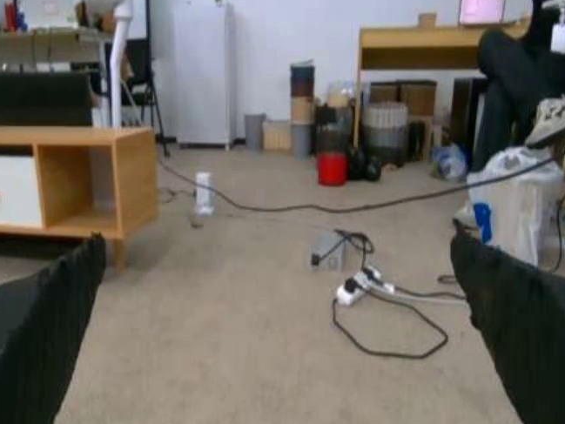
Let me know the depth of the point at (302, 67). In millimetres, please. 3923 mm.
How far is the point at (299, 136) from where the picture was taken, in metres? 3.963 m.
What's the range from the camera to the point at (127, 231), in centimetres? 141.1 cm.
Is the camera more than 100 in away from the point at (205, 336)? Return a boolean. False
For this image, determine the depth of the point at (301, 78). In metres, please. 3.919 m.
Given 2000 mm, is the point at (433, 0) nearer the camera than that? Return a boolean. False
